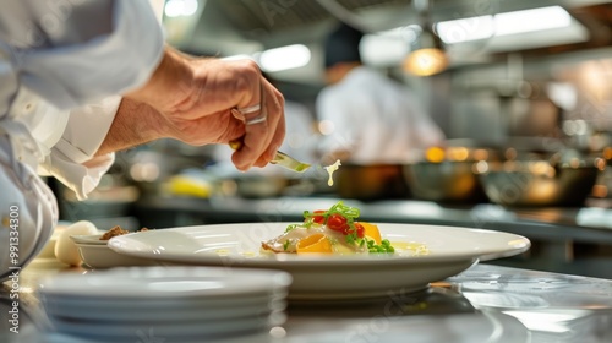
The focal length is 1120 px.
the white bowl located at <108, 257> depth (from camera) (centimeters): 98.3
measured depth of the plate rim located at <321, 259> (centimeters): 79.6
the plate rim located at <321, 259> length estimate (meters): 0.299
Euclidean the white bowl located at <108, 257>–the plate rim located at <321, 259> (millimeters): 262
